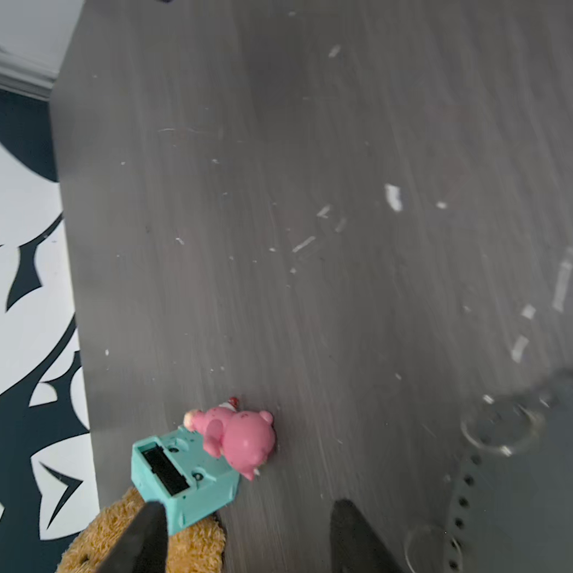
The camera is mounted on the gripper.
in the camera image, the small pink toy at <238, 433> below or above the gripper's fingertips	above
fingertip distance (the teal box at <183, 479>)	0.170 meters
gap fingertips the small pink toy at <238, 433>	0.133 meters
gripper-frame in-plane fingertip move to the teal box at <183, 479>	0.040 meters left, then 0.119 meters down
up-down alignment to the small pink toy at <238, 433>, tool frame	0.076 meters down
